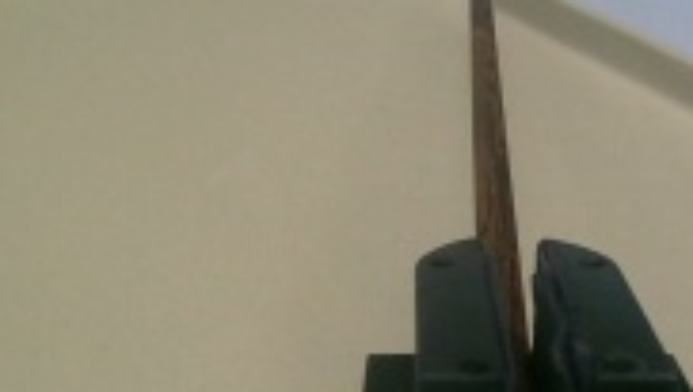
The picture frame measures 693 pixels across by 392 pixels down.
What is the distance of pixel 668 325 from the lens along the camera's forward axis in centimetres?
19.8

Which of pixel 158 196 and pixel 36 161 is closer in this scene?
pixel 158 196

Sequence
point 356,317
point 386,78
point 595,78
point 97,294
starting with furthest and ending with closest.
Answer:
1. point 386,78
2. point 595,78
3. point 97,294
4. point 356,317

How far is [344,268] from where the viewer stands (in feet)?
0.765

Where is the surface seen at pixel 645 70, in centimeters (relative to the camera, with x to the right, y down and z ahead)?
(9.5, -4.0, 25.7)

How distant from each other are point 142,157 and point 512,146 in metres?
0.122

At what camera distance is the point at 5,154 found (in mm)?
301

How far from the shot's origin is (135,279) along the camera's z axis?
0.246 meters

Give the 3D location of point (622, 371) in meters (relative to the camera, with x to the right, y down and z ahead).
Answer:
(0.027, 0.017, 0.076)

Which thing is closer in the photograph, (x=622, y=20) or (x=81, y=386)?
(x=81, y=386)

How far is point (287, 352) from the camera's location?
21.7 centimetres

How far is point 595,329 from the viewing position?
0.271 ft

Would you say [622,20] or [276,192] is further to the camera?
[622,20]

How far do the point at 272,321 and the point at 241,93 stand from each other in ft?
0.333

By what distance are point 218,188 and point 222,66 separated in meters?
0.063

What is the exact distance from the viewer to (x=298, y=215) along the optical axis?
251 mm

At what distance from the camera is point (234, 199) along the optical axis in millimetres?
262

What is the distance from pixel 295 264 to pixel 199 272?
0.028 meters

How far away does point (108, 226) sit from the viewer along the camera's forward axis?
10.39 inches

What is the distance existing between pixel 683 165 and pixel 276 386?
0.131m

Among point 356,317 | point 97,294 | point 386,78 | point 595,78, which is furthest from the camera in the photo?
point 386,78

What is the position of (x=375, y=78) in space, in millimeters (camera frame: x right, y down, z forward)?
(11, -40, 290)

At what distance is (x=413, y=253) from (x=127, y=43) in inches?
6.40
